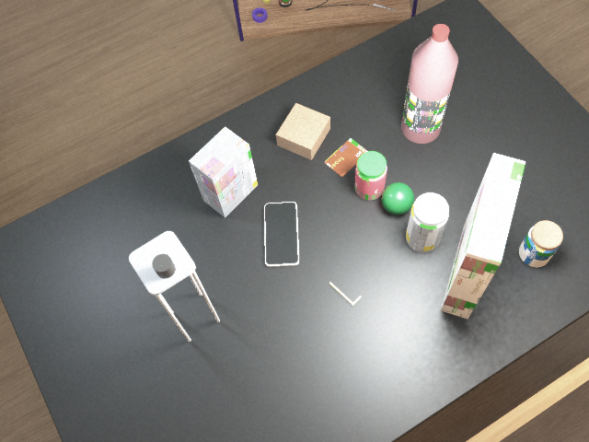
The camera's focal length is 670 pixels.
### Where along the depth axis is the surface at (x=316, y=208), counting from the camera in metres? Reply in plain English.
The camera depth at the surface at (x=316, y=208) is 1.41 metres.

### How far back from the lens is the box at (x=303, y=131) in metres? Reply in plain English.
The box at (x=303, y=131) lies at roughly 1.44 metres from the camera.

### How far away does the ball at (x=398, y=198) sit from the point where this was shot in metres? Reply in plain English.
In this image, the depth of the ball at (x=398, y=198) is roughly 1.33 metres.

### How far from the camera would you say the jar at (x=370, y=175) is in metres? Reply in plain English.
Relative to the camera, the jar at (x=370, y=175) sits at a depth of 1.31 metres.

### camera to the surface at (x=179, y=252) longer than camera to the surface at (x=277, y=69)? (Y/N)
N

### What's the range from the camera to the surface at (x=548, y=149) in metres? Reply in plain English.
From the viewpoint of this photo, the surface at (x=548, y=149) is 1.44 metres away.

